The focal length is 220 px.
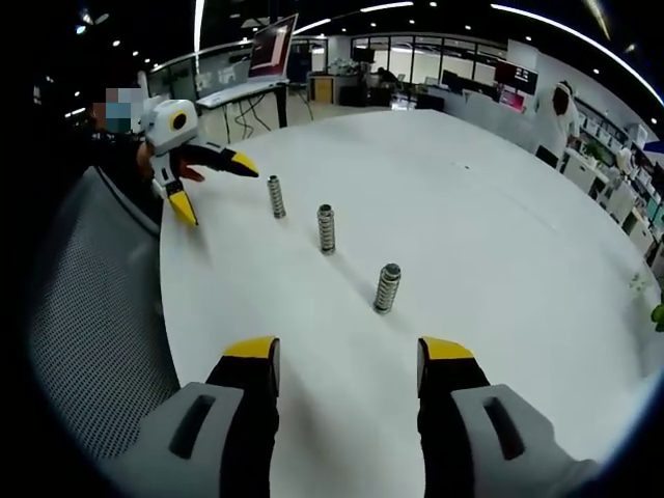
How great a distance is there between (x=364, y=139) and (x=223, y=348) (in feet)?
1.752

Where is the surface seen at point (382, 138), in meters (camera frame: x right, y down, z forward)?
(0.113, -0.286, 0.522)

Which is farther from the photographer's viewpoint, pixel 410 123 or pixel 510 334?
pixel 410 123

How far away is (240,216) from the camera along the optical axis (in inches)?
11.69

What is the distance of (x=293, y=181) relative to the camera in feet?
1.188

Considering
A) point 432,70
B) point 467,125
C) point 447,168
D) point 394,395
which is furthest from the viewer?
point 432,70

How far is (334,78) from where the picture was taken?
3.706 meters

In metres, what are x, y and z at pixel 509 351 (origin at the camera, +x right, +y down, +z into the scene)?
(0.165, 0.101, 0.146)

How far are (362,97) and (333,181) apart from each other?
15.245 ft

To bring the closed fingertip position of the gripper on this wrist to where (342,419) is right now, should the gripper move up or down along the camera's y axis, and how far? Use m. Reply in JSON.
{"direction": "down", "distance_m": 0.065}

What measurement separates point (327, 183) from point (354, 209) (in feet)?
0.284

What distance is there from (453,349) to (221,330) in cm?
19.1

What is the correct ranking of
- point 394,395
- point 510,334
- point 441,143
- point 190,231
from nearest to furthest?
1. point 394,395
2. point 510,334
3. point 190,231
4. point 441,143

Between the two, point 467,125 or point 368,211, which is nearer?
point 368,211

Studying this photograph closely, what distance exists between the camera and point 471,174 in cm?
39.7

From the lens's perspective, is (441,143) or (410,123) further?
(410,123)

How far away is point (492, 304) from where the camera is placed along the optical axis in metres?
0.186

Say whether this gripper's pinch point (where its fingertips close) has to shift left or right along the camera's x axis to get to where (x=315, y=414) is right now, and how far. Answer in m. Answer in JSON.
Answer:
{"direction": "left", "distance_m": 0.022}

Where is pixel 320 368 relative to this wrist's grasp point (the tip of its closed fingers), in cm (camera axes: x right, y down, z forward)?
(-1.9, 3.5, 3.0)

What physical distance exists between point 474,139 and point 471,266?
2.165 ft

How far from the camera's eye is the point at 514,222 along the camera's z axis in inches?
11.20

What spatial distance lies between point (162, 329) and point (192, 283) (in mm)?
74

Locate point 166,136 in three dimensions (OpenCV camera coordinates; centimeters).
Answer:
(-22.5, -14.4, 19.2)

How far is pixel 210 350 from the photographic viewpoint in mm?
161

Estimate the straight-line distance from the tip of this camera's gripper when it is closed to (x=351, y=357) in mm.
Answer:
46

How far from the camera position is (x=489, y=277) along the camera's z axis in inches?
8.30

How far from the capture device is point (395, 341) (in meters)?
0.169
